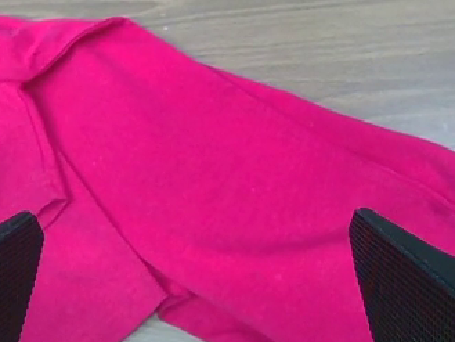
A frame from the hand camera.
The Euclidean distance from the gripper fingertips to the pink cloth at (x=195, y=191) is 20.3 centimetres.
